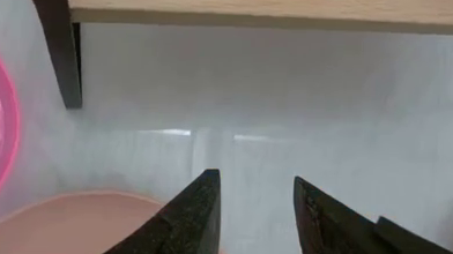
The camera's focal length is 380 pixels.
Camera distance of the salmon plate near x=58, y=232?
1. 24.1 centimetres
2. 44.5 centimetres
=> 1
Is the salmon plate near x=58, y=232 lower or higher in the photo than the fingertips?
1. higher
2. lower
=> 2
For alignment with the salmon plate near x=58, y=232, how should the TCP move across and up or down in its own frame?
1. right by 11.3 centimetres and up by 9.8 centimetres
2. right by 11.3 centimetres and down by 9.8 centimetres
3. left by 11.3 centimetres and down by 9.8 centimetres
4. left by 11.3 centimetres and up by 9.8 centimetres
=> 3
